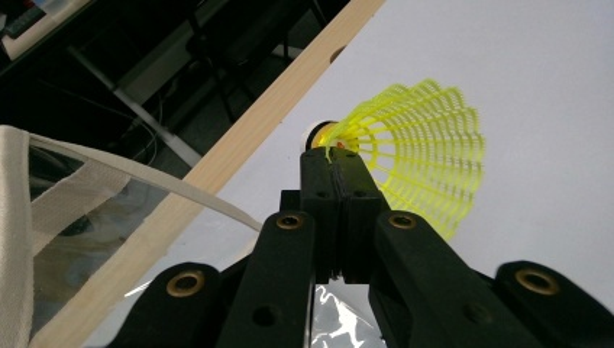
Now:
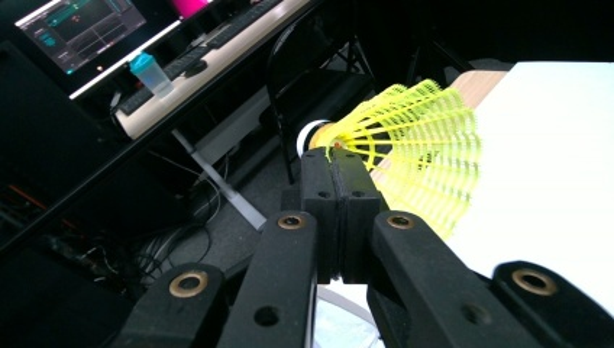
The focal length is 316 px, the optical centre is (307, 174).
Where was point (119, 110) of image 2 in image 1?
[6, 36]
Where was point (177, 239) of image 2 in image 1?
hidden
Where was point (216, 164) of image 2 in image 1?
[148, 105]
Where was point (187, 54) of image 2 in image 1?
out of view
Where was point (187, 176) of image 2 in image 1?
[117, 120]
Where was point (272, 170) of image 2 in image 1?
[212, 109]
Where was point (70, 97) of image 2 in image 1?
out of view
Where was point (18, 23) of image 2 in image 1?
out of view
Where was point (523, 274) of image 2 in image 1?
on the gripper
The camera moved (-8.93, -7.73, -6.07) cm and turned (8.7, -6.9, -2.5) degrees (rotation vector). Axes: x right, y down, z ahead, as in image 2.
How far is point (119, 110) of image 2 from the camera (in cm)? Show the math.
Match in image 1: (6, 36)
Lens distortion: small
Corrected for the turn = (6, 36) rotated by (-8.7, 6.9, 2.5) degrees = (88, 90)
Disparity in x = 88 - 119 = -31 px
Pixels from centre = 88 - 307 = -219 px
Depth = (focal length * move right - pixels from centre * move ahead) / disparity = (316 * (-8.93) - (-219) * (-6.07)) / (-31) = (-2821.88 - 1329.33) / (-31) = -4151.21 / (-31) = 133.9 cm
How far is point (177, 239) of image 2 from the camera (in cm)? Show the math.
Match in image 1: hidden, so can't triangulate
Estimated depth ~ 178.7 cm
